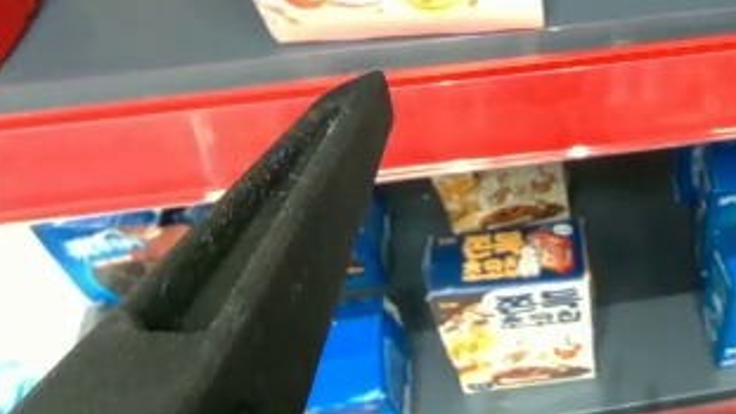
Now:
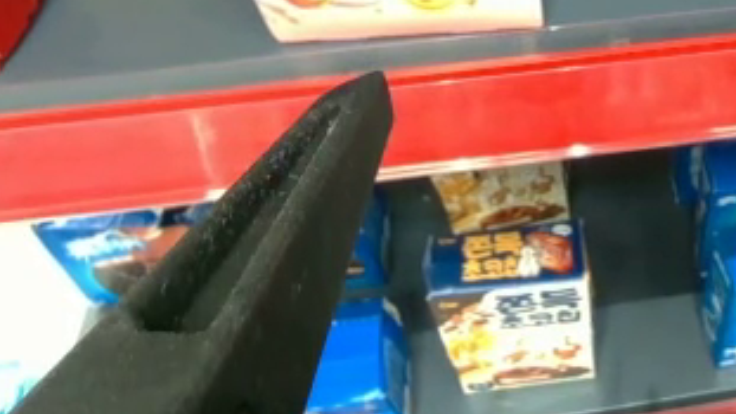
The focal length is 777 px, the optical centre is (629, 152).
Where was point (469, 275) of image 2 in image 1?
[470, 275]
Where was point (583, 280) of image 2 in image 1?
[583, 280]
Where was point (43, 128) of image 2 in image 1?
[41, 130]
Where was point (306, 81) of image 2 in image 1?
[306, 82]
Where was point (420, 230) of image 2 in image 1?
[420, 230]
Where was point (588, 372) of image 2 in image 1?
[588, 372]
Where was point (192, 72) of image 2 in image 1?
[191, 72]
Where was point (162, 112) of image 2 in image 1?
[161, 113]
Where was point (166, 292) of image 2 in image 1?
on the gripper
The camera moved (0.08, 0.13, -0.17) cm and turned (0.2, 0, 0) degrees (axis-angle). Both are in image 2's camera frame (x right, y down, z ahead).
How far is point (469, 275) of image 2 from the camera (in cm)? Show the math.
Match in image 1: (470, 275)
Lens distortion: small
Corrected for the turn = (470, 275) rotated by (-0.2, 0, 0) degrees = (470, 278)
Parallax in y = 278 - 275 = 3 px, too small to triangulate
Depth ≈ 51.1 cm
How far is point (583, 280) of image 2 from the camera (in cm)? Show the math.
Match in image 1: (583, 280)
Lens distortion: small
Corrected for the turn = (583, 280) rotated by (-0.2, 0, 0) degrees = (583, 283)
Parallax in y = 283 - 280 = 3 px, too small to triangulate
Depth ≈ 51.4 cm
